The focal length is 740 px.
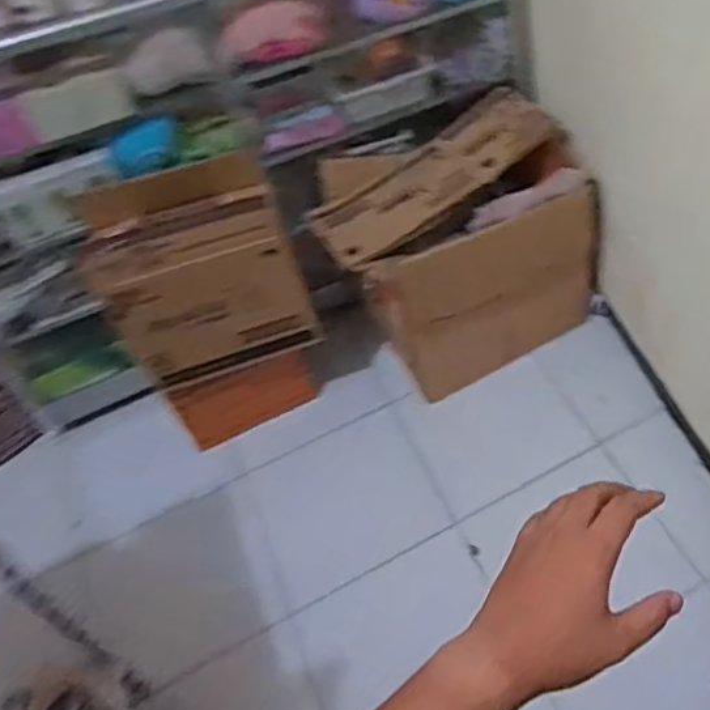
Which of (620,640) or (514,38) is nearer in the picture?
(620,640)

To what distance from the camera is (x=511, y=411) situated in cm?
187.1

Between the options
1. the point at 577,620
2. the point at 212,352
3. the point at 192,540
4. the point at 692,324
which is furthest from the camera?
the point at 192,540

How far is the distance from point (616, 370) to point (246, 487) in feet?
3.168

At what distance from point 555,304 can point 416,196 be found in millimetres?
477

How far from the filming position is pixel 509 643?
0.472 metres

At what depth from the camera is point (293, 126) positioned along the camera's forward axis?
72.14 inches

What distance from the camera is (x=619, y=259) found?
1.794m

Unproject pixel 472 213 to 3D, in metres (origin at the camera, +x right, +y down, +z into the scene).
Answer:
(0.264, -0.316, 1.600)

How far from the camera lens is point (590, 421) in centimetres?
177.0

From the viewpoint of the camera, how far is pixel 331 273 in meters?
1.956

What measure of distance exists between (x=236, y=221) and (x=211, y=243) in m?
0.067

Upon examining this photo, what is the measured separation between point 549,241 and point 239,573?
108.1 cm

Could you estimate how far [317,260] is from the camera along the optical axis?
1.933 metres

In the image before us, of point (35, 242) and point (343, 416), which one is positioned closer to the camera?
point (35, 242)

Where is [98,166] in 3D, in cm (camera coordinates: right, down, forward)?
(-50.9, -40.2, 164.8)

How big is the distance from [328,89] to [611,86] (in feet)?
2.389

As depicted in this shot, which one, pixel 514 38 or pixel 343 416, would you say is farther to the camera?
pixel 343 416

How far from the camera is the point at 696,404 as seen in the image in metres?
1.523

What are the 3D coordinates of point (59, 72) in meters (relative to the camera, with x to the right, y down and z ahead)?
(-0.553, -0.558, 1.538)

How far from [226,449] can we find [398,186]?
31.11 inches

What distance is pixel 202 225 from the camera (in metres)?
1.572

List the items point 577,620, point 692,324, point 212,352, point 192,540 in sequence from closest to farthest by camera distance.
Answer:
point 577,620
point 692,324
point 212,352
point 192,540
